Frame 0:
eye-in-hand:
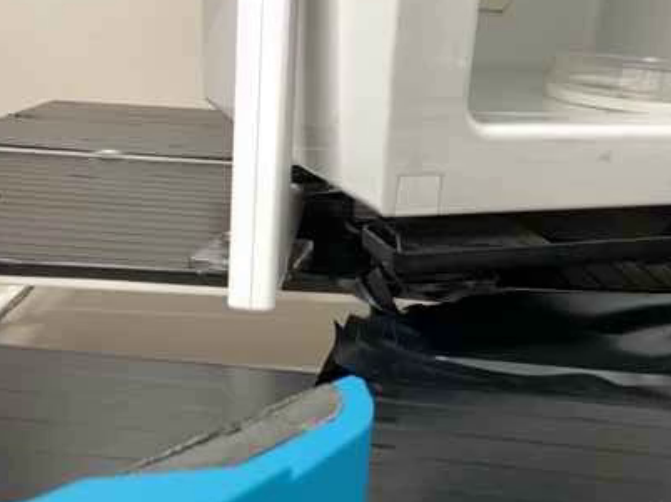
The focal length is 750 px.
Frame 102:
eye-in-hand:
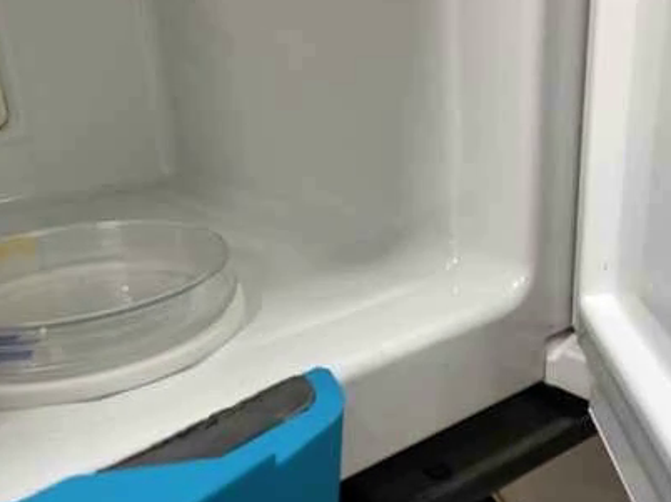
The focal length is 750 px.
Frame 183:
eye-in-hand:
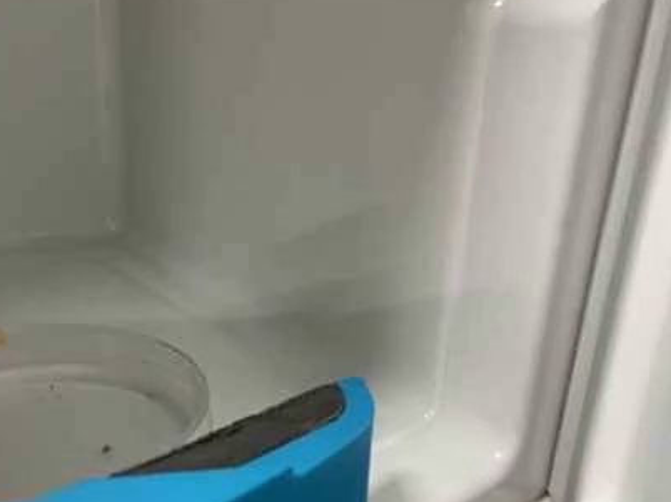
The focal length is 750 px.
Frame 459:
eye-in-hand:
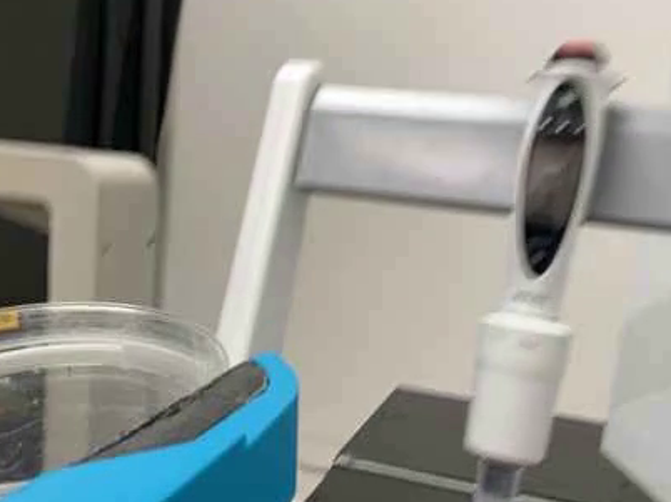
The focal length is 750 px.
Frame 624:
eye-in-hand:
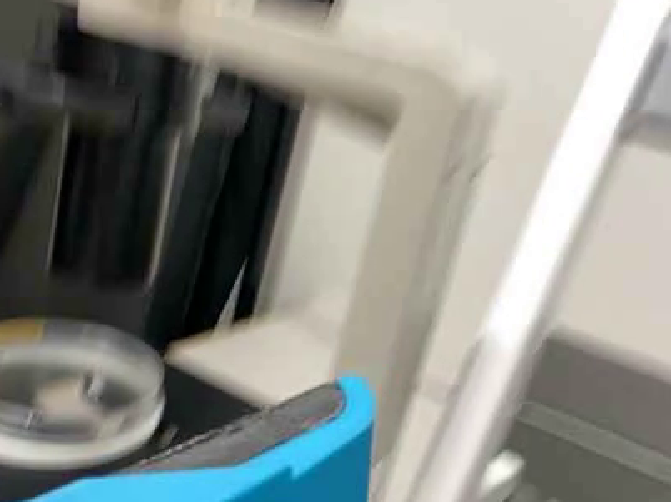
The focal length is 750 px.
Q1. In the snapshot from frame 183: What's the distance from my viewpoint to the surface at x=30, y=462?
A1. ~0.179 m

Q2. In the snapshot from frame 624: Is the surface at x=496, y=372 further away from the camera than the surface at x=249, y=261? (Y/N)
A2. N

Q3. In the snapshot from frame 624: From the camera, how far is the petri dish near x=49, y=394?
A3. ~0.322 m

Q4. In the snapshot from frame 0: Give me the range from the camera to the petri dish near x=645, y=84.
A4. ~0.356 m

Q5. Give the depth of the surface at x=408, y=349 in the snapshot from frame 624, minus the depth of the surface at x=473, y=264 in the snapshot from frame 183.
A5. 0.057 m

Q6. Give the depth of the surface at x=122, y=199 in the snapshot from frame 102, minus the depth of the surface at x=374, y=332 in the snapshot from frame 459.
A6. -0.606 m

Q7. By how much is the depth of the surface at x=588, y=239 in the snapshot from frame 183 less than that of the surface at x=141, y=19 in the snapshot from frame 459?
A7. 0.848 m

